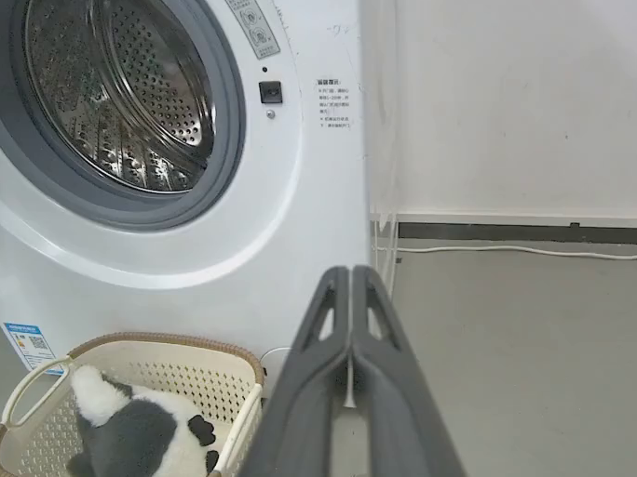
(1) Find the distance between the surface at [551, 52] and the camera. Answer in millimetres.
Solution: 843 millimetres.
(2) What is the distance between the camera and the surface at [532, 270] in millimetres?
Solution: 951 millimetres.
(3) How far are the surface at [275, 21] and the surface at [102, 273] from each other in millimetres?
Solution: 413 millimetres.
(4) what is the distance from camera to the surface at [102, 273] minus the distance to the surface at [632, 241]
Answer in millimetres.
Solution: -337 millimetres.
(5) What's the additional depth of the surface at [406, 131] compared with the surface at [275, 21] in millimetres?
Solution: 550 millimetres.
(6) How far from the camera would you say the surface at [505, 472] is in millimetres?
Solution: 584 millimetres.
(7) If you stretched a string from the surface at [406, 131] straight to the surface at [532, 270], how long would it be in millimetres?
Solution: 400 millimetres.
